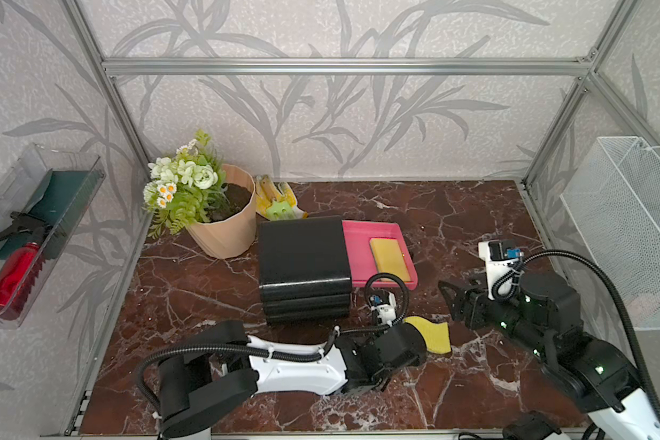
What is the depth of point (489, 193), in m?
1.204
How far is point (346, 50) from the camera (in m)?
0.953
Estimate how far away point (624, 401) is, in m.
0.462
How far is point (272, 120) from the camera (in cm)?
110.4
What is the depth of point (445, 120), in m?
1.115
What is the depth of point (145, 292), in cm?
99.2
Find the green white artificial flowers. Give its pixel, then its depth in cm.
(181, 187), 81.4 cm
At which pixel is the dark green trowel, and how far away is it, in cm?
(60, 195), 76.8 cm
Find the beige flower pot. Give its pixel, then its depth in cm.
(226, 236), 94.3 cm
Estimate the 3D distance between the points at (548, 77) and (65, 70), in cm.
115.2
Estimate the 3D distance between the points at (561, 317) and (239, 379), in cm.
40.1
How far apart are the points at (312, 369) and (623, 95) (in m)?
0.914
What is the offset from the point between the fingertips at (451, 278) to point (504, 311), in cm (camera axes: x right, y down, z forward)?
4.1, 3.0, -12.1
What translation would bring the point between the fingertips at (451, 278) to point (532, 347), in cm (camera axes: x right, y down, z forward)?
5.9, 6.9, -16.6
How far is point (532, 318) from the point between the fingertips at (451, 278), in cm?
19.5
